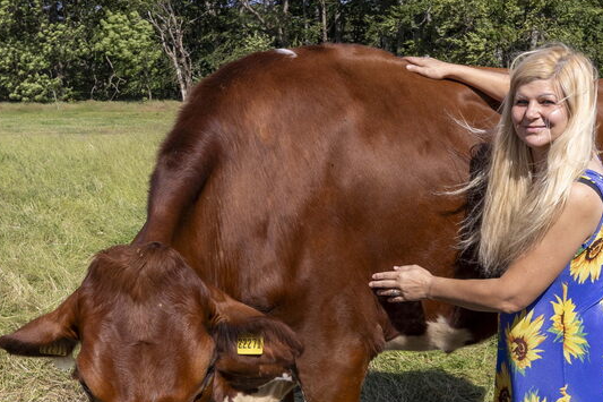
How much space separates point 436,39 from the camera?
35.2 m

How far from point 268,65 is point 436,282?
120cm

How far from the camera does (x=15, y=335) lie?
2143 millimetres

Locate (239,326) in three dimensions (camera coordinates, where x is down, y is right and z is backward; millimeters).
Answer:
(360, -178, -2166)

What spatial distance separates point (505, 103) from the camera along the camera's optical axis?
8.60 feet

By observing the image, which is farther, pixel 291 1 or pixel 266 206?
pixel 291 1

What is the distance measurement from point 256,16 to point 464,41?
11.9 meters

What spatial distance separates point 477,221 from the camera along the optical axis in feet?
10.5

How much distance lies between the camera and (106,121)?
26.6 meters

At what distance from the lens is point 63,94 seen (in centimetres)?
4143

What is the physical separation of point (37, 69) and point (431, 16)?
21631mm

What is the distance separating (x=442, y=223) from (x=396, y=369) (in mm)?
2290

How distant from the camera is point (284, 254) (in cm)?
288

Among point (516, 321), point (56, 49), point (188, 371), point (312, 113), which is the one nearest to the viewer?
point (188, 371)

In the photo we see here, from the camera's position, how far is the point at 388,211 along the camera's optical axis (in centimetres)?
312

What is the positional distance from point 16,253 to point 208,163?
4.49 m

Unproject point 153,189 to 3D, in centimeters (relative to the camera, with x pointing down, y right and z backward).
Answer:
(-4, -54, -275)

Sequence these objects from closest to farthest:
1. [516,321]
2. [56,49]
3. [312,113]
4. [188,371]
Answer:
[188,371], [516,321], [312,113], [56,49]

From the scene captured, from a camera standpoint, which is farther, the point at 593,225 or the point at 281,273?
the point at 281,273

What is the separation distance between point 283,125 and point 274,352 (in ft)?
3.41

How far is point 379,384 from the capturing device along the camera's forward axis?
192 inches

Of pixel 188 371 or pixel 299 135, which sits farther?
pixel 299 135

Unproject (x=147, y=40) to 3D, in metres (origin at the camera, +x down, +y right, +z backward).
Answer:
(-8.52, -8.17, -40.60)
